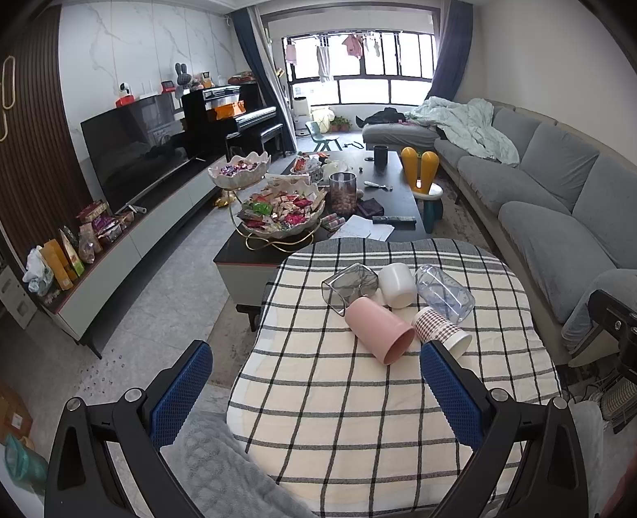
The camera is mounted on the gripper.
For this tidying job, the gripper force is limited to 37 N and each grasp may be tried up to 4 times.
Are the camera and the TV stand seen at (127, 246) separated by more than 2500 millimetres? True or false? false
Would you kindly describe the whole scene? This is a living room with a long grey sofa on the right, a television on a low cabinet on the left, and a large window at the back. A dark coffee table in the middle holds trays of wrapped snacks and other items. In the foreground, several cups lie on a black and cream checked cloth.
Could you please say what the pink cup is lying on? The pink cup is lying on the checked cloth.
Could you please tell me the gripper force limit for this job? 37 N
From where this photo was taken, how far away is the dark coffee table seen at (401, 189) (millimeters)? about 1100 millimetres
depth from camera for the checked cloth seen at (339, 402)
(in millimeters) about 332 millimetres
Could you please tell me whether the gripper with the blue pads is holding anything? No, the gripper's jaws are open and holding nothing.
